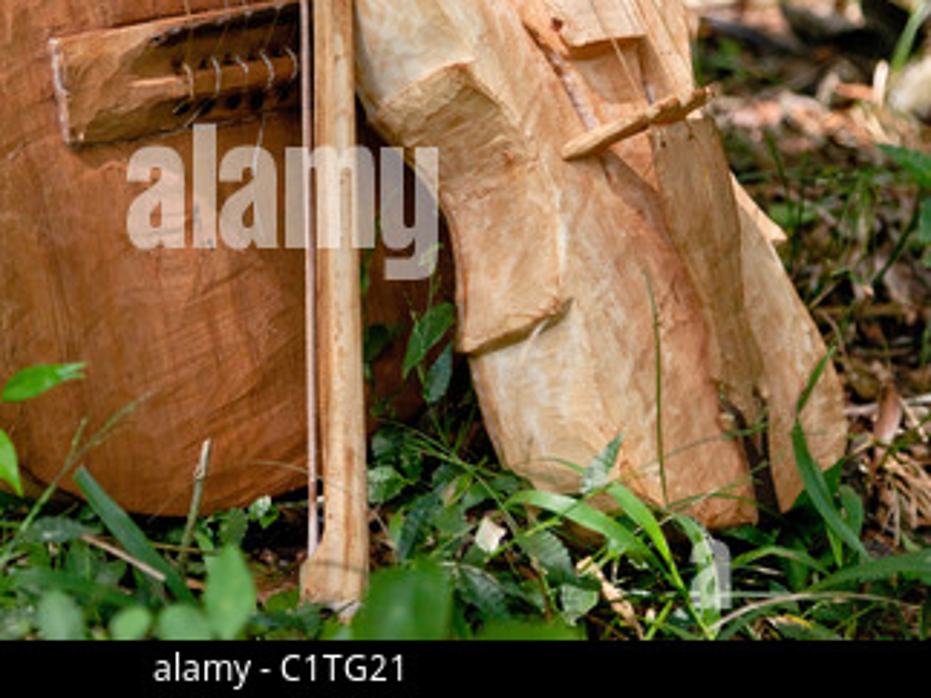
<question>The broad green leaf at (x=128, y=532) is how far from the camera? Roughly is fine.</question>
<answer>Approx. 91 centimeters</answer>
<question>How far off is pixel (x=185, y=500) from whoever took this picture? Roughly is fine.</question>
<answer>Approx. 98 centimeters</answer>
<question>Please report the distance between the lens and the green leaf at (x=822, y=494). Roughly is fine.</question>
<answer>Approx. 98 centimeters</answer>
